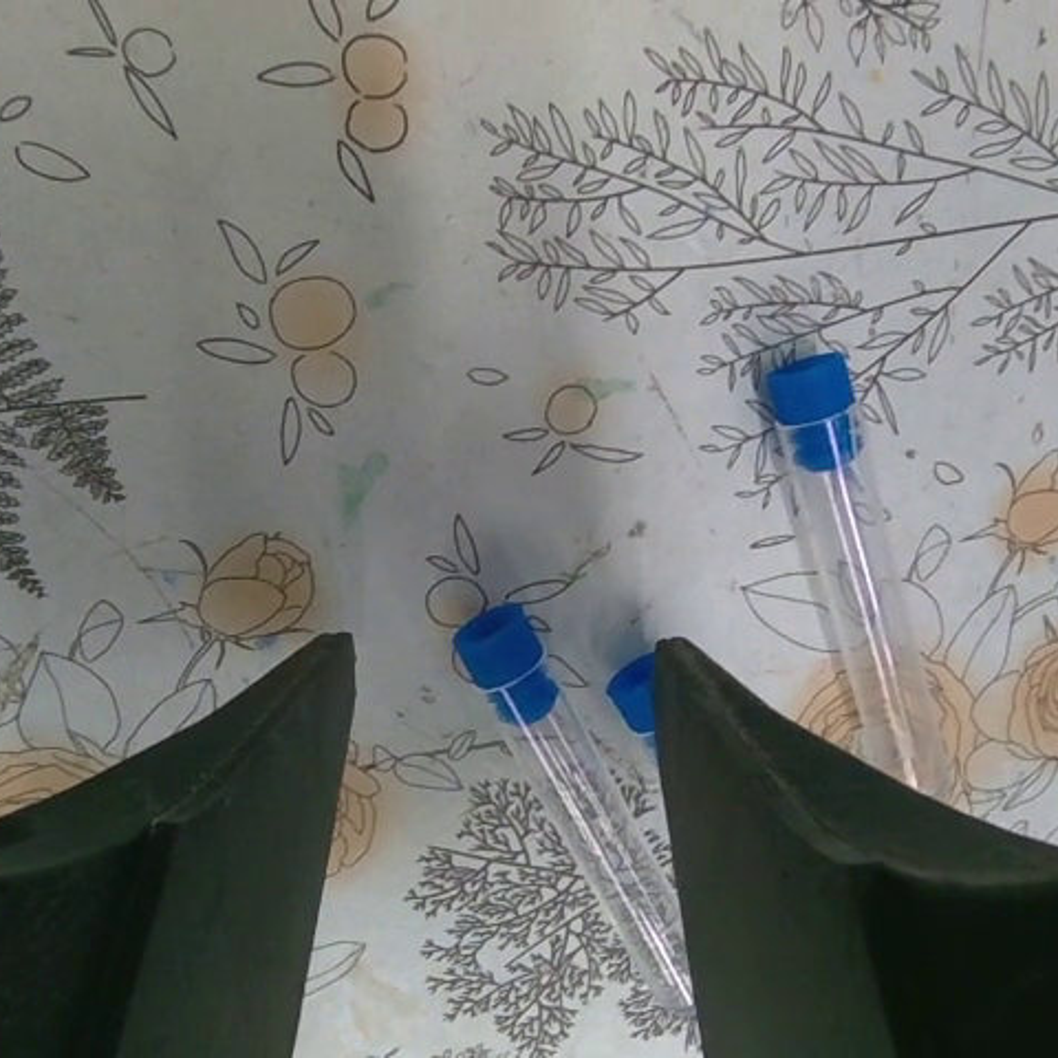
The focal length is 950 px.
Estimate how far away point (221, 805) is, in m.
0.08
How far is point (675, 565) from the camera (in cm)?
16.2
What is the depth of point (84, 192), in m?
0.14
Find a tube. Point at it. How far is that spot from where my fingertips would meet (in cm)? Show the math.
Where the fingertips would meet: at (504, 659), depth ≈ 14.9 cm
Tube: at (497, 640), depth ≈ 14.9 cm
Ahead = object depth - fingertip depth = 14.9 - 14.9 = 0.0 cm
Right of the fingertips ≈ -0.1 cm
Down from the fingertips ≈ -0.3 cm
Straight-line distance = √(ahead² + right² + down²) = √(0.0² + (-0.1)² + (-0.3)²) = 0.3 cm
